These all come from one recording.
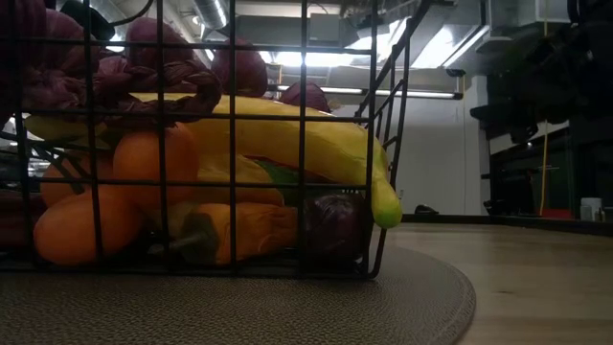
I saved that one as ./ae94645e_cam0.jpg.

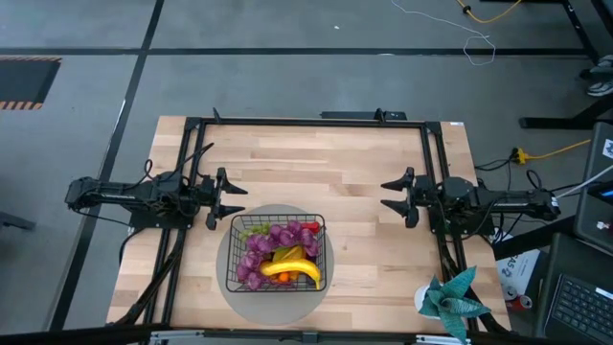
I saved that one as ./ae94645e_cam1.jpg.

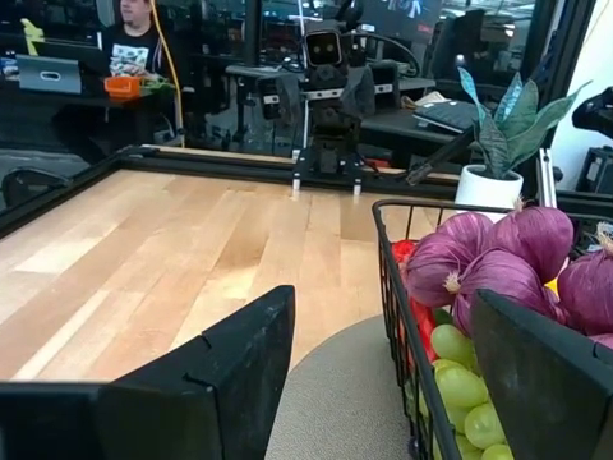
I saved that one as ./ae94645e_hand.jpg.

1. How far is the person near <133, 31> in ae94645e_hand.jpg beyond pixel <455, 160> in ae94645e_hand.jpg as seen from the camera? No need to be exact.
172 centimetres.
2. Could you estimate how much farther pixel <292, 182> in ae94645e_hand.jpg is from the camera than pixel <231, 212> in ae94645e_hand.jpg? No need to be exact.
17 centimetres.
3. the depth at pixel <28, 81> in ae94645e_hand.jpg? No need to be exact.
237 centimetres.
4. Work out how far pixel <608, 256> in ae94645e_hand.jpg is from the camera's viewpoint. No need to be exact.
18 centimetres.
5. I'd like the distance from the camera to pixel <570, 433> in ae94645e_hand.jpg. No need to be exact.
6 centimetres.
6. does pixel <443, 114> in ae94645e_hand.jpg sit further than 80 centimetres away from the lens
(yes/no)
Yes.
